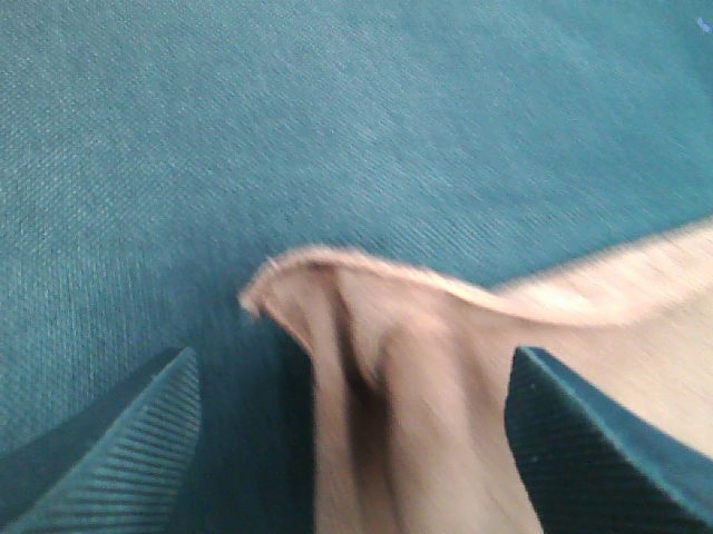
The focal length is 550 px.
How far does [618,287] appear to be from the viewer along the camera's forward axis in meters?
0.180

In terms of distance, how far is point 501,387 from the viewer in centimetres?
15.5

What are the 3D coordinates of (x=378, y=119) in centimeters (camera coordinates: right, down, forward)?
(0.9, -4.4, 19.6)

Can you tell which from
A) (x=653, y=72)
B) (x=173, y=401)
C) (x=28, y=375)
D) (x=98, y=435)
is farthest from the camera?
(x=653, y=72)

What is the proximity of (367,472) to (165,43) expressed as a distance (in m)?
0.156

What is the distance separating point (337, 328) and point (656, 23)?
0.209 metres

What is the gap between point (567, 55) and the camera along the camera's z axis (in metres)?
0.228

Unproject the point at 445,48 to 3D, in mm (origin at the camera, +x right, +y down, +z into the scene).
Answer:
(36, -77, 217)

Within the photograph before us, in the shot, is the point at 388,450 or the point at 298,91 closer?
the point at 388,450

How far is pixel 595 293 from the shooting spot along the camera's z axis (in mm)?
177

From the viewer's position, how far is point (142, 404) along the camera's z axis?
9.1 cm

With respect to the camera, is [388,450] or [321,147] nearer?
[388,450]

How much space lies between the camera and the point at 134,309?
0.501 ft

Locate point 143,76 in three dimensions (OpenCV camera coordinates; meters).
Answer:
(-0.071, -0.056, 0.185)

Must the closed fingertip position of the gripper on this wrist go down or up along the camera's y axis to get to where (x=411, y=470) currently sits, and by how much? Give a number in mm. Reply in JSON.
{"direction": "down", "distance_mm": 26}

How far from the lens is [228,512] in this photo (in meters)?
0.131

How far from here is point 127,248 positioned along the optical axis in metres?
0.160

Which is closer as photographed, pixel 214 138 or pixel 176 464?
pixel 176 464

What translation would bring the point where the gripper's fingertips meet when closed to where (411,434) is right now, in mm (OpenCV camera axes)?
(15, 18, 23)

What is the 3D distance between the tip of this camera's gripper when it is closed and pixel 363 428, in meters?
0.028

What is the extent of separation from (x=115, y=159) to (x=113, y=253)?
3.2 cm

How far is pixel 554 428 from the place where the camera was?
9.9cm

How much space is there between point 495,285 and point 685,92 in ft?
0.438

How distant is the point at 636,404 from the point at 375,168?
0.108 metres

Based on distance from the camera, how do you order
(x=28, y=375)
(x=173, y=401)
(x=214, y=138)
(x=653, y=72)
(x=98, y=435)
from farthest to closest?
1. (x=653, y=72)
2. (x=214, y=138)
3. (x=28, y=375)
4. (x=173, y=401)
5. (x=98, y=435)

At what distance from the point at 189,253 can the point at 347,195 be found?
0.053 meters

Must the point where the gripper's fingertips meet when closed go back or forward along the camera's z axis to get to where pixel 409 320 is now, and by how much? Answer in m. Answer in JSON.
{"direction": "forward", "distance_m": 0.032}
